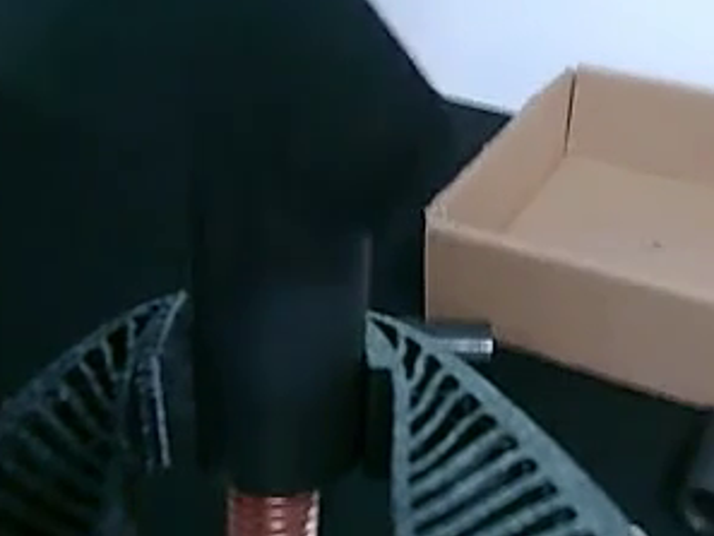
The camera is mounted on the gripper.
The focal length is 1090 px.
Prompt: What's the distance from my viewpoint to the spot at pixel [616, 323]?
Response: 27.4 cm

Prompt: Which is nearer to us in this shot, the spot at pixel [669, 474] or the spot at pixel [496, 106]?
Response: The spot at pixel [669, 474]

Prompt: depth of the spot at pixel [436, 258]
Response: 29.2 cm

